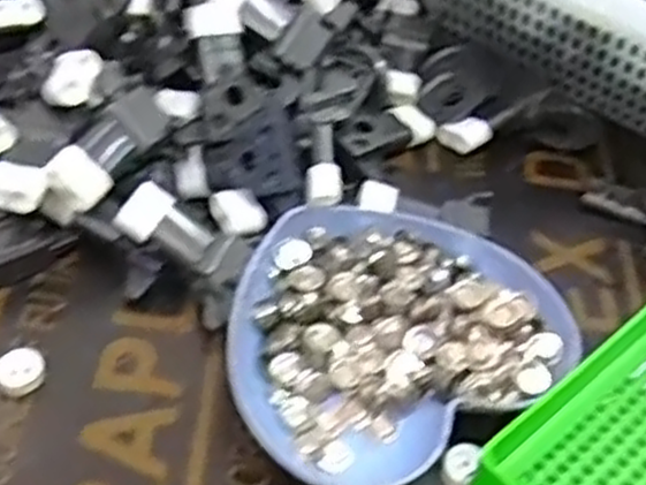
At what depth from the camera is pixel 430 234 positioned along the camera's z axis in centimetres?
40.2

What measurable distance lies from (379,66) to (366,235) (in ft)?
0.360

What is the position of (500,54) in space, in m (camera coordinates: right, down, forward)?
(0.103, -0.109, 0.509)

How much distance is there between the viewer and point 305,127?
0.408 meters

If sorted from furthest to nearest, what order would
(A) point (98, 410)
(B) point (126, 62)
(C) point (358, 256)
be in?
(B) point (126, 62) > (C) point (358, 256) > (A) point (98, 410)

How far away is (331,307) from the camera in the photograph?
0.378m

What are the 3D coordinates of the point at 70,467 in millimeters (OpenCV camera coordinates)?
(-97, 87, 333)

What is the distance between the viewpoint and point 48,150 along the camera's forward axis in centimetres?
39.6

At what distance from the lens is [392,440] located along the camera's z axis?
0.353 metres

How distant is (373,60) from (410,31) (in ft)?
0.194

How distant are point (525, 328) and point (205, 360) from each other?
0.141 m

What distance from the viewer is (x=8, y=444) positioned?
1.102 ft

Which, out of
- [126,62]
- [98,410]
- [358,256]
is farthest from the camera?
[126,62]

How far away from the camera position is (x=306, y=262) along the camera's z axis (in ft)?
1.277

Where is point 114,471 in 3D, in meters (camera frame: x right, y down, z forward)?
(-0.080, 0.088, 0.333)

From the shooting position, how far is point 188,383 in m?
0.362

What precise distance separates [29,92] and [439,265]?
20.7cm

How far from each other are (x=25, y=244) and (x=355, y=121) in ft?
0.579

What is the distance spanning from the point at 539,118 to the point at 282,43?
14.7cm

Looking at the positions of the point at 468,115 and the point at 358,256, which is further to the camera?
the point at 468,115

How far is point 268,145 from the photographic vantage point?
39.5 cm

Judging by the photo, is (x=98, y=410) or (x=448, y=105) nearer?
(x=98, y=410)

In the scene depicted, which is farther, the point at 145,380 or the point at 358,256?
the point at 358,256
